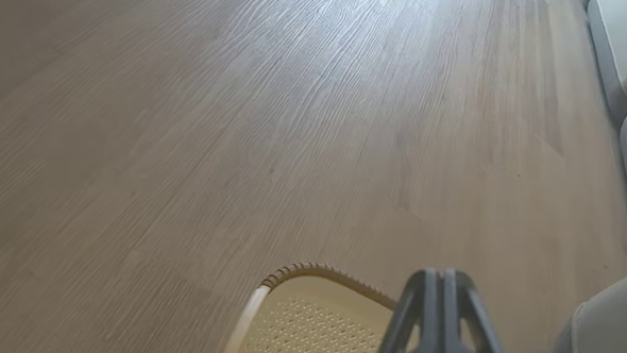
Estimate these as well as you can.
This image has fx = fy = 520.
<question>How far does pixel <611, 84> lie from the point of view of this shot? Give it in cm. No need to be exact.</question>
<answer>approximately 180 centimeters</answer>
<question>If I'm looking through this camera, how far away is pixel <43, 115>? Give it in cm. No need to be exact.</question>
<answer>approximately 63 centimeters</answer>
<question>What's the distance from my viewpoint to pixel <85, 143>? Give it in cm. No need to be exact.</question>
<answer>approximately 64 centimeters</answer>
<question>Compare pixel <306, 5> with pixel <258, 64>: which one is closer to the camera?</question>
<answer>pixel <258, 64></answer>
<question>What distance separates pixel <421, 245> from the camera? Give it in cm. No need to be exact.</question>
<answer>approximately 81 centimeters</answer>
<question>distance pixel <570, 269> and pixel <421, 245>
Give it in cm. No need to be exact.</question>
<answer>approximately 42 centimeters</answer>
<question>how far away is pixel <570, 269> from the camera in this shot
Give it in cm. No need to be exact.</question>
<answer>approximately 100 centimeters</answer>
